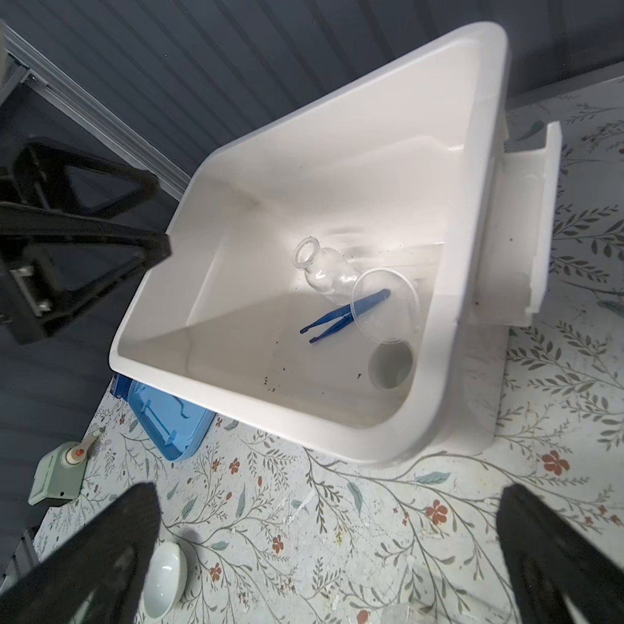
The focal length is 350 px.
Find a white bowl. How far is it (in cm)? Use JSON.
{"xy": [168, 564], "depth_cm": 40.9}
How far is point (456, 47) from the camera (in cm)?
20.6
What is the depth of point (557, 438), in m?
0.24
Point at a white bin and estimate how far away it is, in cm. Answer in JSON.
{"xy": [383, 172], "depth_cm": 31.1}
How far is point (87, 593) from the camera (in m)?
0.07
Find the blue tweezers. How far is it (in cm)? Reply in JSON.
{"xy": [372, 300], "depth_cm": 38.1}
